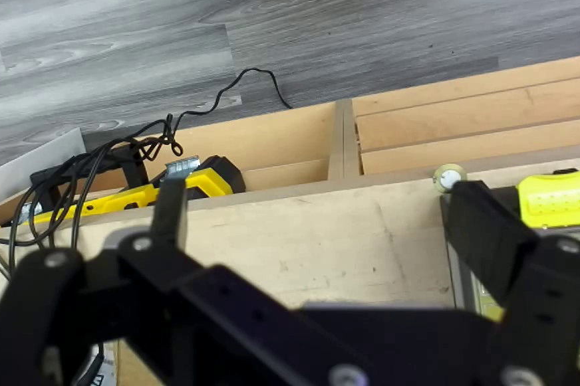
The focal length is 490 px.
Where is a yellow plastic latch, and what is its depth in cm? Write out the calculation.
Pixel: (566, 198)
Opposite edges: (563, 173), (568, 226)
Span in pixels = sqrt((568 - 563)^2 + (226 - 173)^2) = 53 px
Real span: about 3.3 cm
Depth = focal length * real span / span in pixels = 490 * 3.3 / 53 = 30.5 cm
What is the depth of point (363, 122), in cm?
104.2
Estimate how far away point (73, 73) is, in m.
1.472
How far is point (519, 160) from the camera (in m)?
0.402
